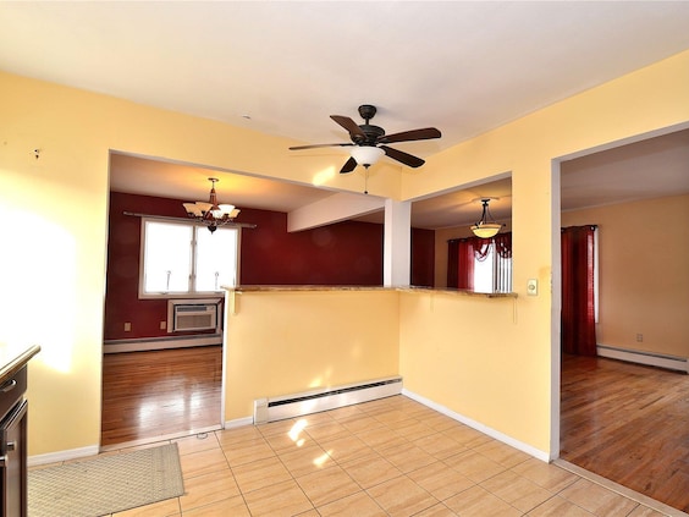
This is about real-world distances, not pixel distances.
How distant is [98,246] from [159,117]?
1.04m

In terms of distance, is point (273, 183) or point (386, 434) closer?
point (386, 434)

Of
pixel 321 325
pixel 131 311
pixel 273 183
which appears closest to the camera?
pixel 321 325

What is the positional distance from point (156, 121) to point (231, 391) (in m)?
2.19

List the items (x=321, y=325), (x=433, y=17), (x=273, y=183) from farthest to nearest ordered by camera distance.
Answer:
(x=273, y=183)
(x=321, y=325)
(x=433, y=17)

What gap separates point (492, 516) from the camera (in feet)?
6.02

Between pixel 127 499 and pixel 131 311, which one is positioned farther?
pixel 131 311

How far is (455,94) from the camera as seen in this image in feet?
7.64

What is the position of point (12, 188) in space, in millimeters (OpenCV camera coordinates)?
(-2091, -440, 2234)

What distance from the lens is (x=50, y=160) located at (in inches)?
91.7

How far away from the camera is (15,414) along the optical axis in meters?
1.30

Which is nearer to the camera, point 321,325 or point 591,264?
point 321,325

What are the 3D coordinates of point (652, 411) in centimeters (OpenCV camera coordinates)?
(292, 145, 326)

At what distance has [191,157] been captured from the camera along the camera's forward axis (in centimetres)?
277

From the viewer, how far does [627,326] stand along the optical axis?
5.22 metres

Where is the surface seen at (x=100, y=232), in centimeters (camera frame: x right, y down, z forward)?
(-170, -18, 246)

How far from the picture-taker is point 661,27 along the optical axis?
5.43 feet

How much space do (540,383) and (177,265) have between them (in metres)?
5.50

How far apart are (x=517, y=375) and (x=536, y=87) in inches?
79.4

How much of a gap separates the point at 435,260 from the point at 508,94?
6.25 meters

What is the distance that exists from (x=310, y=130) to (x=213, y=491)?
2.65 m

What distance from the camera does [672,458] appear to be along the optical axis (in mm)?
2410

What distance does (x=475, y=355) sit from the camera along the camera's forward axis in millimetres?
2937
